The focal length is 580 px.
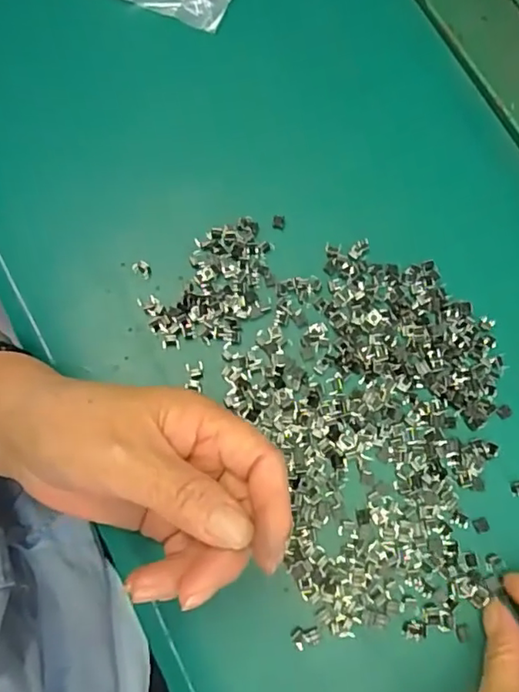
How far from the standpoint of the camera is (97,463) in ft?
0.739

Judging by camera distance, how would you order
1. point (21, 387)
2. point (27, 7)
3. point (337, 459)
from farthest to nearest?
1. point (27, 7)
2. point (337, 459)
3. point (21, 387)

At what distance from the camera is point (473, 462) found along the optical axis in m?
0.283

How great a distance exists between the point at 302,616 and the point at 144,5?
36.0cm

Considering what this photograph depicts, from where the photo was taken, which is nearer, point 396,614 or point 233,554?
point 233,554

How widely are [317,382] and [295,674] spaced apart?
136 mm

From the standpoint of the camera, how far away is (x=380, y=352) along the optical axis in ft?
0.976

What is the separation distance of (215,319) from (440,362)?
0.120m

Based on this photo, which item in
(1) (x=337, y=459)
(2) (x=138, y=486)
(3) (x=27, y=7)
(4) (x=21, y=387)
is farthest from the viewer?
(3) (x=27, y=7)

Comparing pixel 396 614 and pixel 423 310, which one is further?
pixel 423 310

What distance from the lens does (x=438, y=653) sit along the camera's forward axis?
26.2 cm

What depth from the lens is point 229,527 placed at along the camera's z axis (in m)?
0.223

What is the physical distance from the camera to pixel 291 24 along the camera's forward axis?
376 millimetres

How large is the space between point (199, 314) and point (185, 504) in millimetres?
113

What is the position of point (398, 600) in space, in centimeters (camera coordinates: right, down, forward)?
(6.6, 12.0, 26.9)

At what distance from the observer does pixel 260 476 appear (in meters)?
0.231

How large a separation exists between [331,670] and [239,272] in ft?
0.651

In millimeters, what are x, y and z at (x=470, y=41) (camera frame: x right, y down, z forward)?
(132, -189, 349)

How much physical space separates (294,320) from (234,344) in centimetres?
3.4

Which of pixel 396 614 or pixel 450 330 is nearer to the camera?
pixel 396 614

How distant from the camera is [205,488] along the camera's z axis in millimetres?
224

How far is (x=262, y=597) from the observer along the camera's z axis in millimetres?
271

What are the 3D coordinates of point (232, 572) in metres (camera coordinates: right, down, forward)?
(-0.010, 0.088, 0.225)
